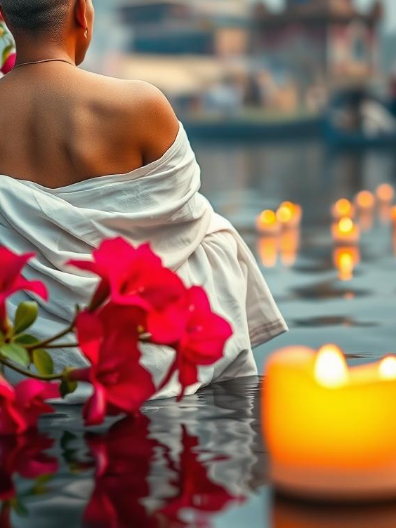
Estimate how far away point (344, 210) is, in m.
5.64
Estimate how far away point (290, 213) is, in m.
5.89
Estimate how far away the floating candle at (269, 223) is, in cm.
555.1
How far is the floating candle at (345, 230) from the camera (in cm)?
517.2
